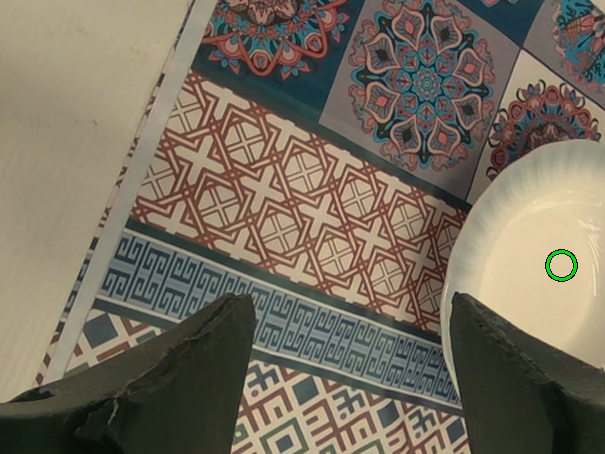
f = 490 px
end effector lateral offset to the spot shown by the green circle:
6.1 inches to the right.
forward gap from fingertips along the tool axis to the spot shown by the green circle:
5.5 inches.
